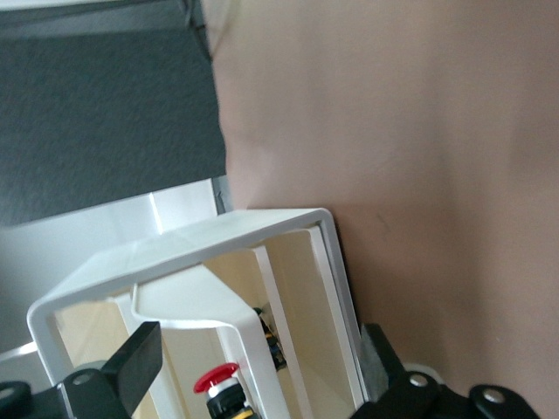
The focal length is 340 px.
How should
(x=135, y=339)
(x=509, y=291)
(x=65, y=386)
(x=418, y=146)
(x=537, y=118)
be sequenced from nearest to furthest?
(x=65, y=386)
(x=135, y=339)
(x=537, y=118)
(x=509, y=291)
(x=418, y=146)

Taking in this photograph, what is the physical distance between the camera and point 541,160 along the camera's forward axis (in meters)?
0.170

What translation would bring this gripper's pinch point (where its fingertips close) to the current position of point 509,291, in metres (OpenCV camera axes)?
(0.149, -0.014, 0.041)

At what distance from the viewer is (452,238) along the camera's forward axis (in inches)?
9.27

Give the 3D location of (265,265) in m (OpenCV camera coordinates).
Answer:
(-0.017, 0.055, 0.353)

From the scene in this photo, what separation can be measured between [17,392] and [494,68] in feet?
0.802

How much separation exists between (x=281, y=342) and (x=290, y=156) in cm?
22.7

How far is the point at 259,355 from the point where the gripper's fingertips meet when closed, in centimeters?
6.7

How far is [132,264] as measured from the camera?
0.332 metres

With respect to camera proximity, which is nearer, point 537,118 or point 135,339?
point 135,339

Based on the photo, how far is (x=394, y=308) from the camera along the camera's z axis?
32.1 cm

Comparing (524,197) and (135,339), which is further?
(524,197)

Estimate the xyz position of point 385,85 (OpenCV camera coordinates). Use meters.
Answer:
(0.078, -0.097, 0.255)

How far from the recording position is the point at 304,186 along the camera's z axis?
0.429 m

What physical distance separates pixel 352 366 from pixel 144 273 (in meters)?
0.259

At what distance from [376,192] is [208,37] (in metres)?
0.514

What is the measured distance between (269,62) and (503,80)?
307mm

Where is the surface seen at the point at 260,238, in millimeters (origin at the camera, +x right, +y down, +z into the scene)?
(-22, 26, 341)

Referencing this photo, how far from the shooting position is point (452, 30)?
195 millimetres

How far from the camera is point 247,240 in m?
0.335

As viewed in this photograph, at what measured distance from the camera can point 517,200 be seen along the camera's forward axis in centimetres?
18.7

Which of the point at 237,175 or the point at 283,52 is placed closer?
the point at 283,52

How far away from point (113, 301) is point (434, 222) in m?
0.272

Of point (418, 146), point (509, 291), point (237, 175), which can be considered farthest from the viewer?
point (237, 175)

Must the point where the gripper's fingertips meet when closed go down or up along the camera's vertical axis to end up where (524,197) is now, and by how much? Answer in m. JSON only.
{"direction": "up", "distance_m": 0.071}

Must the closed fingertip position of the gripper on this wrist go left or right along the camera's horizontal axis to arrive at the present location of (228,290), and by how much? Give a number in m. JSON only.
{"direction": "left", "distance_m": 0.031}

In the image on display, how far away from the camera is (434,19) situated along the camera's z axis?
20.3 cm
